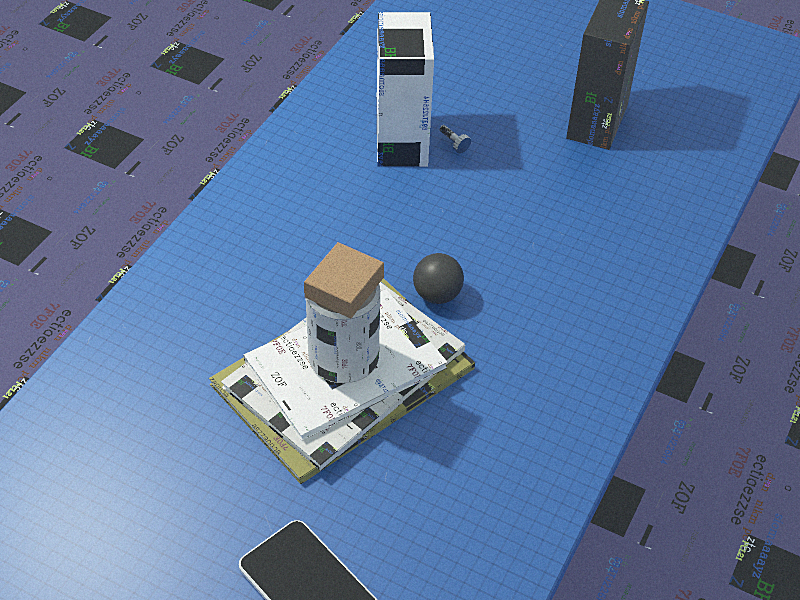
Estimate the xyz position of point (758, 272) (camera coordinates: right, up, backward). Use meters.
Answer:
(0.723, 0.055, -2.574)

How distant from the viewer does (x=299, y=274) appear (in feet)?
4.785

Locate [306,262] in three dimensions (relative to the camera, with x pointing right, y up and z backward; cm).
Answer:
(-10.8, 4.3, -147.1)

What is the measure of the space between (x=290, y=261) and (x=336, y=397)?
229 millimetres

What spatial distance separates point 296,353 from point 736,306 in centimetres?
140.4

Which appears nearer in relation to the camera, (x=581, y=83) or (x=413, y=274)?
(x=413, y=274)

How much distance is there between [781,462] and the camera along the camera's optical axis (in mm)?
2272

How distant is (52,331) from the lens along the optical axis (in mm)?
2426

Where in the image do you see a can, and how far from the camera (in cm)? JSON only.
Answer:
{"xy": [344, 340], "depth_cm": 125.9}

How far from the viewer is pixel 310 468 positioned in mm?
1272

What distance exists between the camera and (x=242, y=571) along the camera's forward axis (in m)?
1.200

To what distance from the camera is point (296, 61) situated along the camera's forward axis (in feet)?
9.770

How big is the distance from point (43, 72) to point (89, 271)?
0.646 m

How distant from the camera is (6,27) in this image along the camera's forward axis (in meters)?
3.034

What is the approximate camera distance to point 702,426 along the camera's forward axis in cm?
232.0

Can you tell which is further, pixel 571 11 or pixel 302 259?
pixel 571 11

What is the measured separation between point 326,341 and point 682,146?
606mm

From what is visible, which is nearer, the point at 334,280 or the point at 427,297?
the point at 334,280

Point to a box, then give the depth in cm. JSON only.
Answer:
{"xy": [344, 280], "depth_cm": 123.0}
